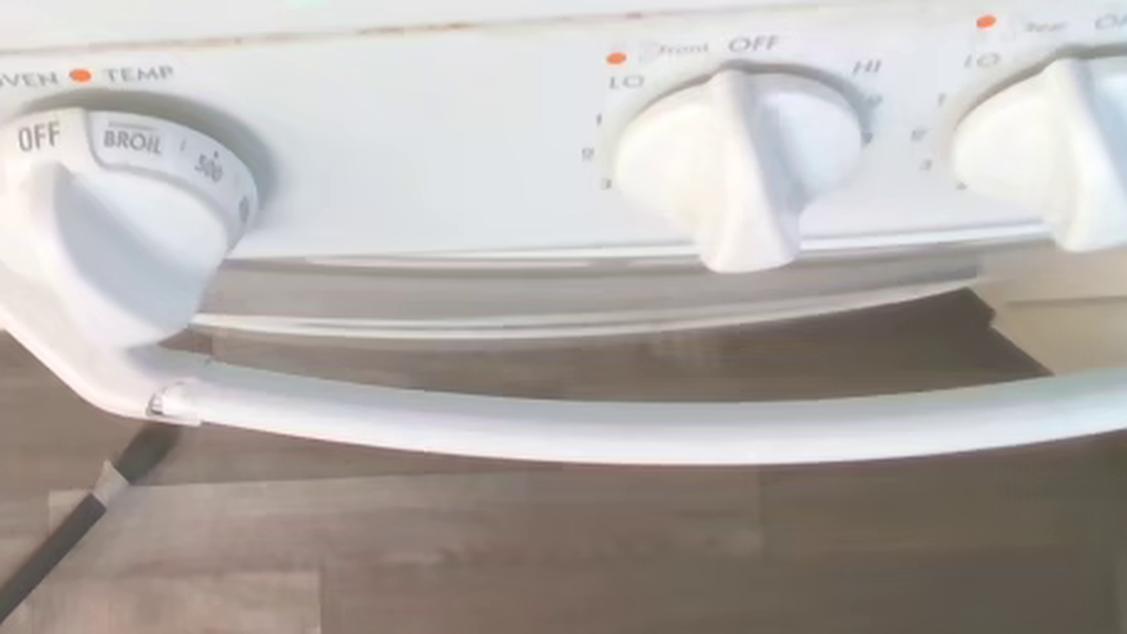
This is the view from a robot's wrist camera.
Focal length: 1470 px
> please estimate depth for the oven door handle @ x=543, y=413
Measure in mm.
The camera is separated from the oven door handle @ x=543, y=413 by 391 mm.
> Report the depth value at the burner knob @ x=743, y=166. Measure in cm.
The burner knob @ x=743, y=166 lies at roughly 28.4 cm from the camera.
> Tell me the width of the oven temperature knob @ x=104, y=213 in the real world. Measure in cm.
The breadth of the oven temperature knob @ x=104, y=213 is about 5.5 cm.
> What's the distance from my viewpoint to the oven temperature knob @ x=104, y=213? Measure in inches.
In camera coordinates, the oven temperature knob @ x=104, y=213 has a depth of 11.7 in.
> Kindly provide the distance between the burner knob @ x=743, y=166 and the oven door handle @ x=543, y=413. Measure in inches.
distance from the burner knob @ x=743, y=166 to the oven door handle @ x=543, y=413 is roughly 5.1 in
